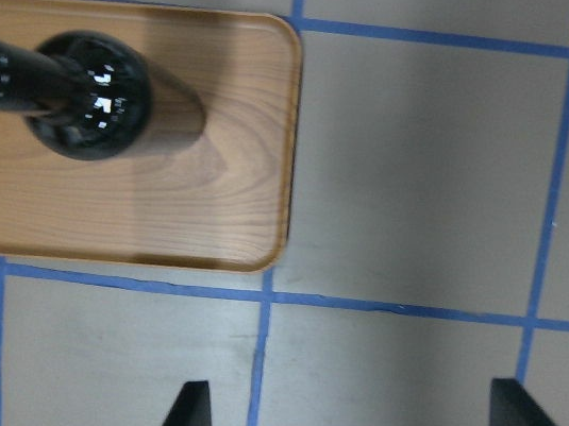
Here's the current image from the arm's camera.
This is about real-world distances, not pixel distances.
Pixel (x=26, y=193) lies at a distance from pixel (x=528, y=179) of about four hundred forty-two millimetres.
The 3D distance between pixel (x=121, y=312) and pixel (x=42, y=328) comes to seventy-six millimetres.
The z-distance from the camera to pixel (x=121, y=312) is four hundred fifty-seven millimetres.
